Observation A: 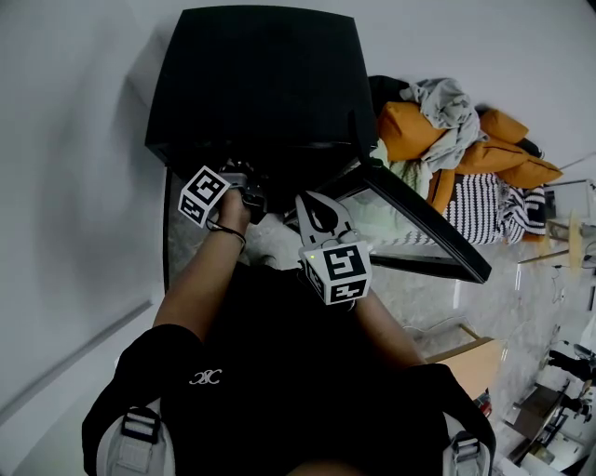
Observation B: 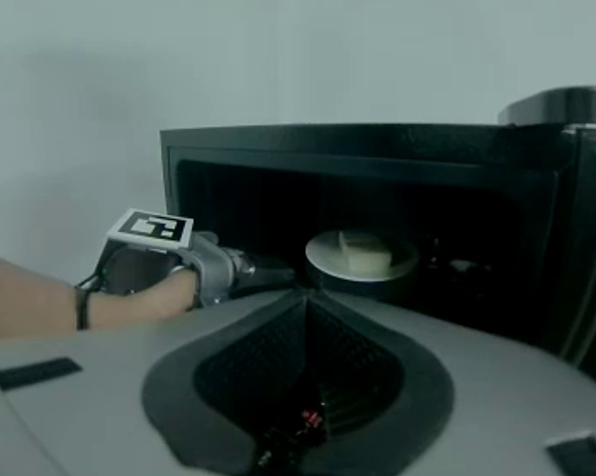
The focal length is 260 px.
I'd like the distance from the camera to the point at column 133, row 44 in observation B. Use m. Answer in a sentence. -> Measured from the camera, the point at column 133, row 44 in observation B is 0.427m away.
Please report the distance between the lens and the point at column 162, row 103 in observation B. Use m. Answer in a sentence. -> The point at column 162, row 103 in observation B lies at roughly 0.533m from the camera.
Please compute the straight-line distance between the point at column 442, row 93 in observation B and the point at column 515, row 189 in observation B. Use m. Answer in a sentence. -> From the point at column 442, row 93 in observation B to the point at column 515, row 189 in observation B it is 0.495m.
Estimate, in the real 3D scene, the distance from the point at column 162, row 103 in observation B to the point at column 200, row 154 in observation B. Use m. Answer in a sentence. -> The estimated distance from the point at column 200, row 154 in observation B to the point at column 162, row 103 in observation B is 0.449m.
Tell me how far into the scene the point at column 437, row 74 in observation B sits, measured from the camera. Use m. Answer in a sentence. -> The point at column 437, row 74 in observation B sits 0.434m from the camera.
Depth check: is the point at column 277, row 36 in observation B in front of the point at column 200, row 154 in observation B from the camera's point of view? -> no
